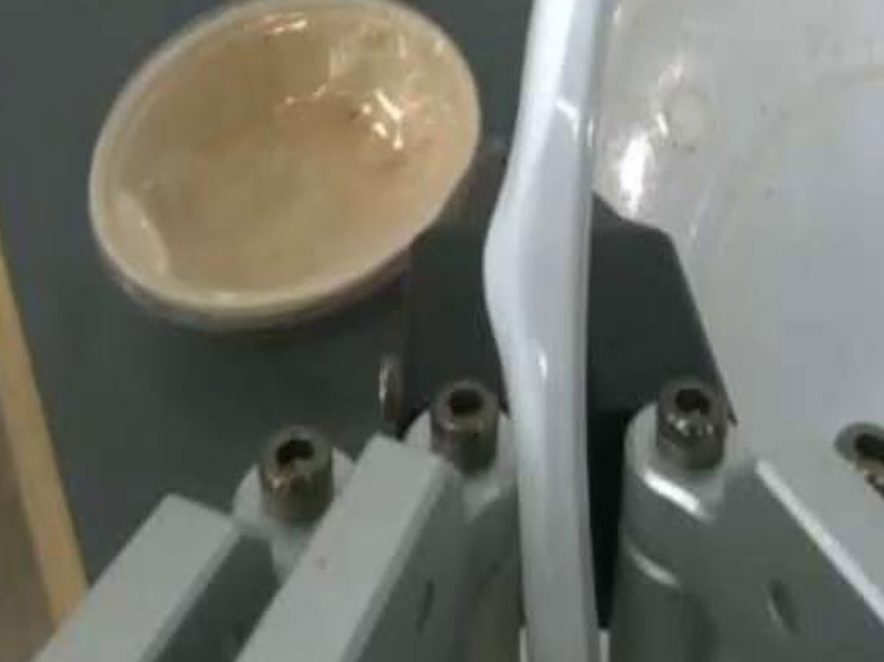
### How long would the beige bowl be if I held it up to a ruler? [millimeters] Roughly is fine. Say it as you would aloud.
two hundred fifteen millimetres

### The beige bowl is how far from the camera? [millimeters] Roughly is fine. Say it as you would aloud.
four hundred eighty-six millimetres

